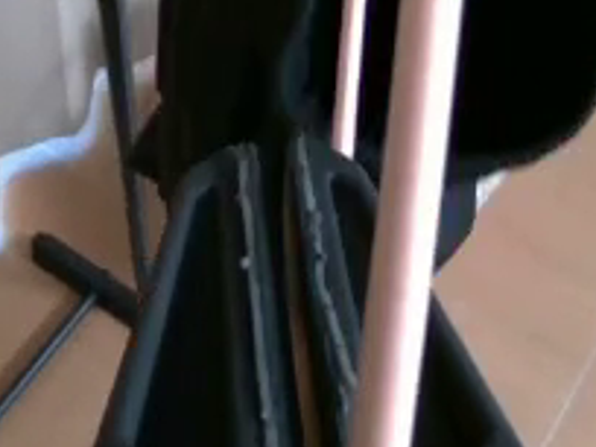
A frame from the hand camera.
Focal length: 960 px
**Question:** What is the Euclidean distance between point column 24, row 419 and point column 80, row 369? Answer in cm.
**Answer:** Roughly 10.0 centimeters.

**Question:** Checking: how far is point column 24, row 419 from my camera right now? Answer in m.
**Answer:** Roughly 1.264 meters.

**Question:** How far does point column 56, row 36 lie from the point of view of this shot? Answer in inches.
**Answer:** Roughly 49.8 inches.

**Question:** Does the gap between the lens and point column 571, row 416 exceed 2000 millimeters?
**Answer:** No.

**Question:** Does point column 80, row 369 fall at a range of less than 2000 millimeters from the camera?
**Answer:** Yes.

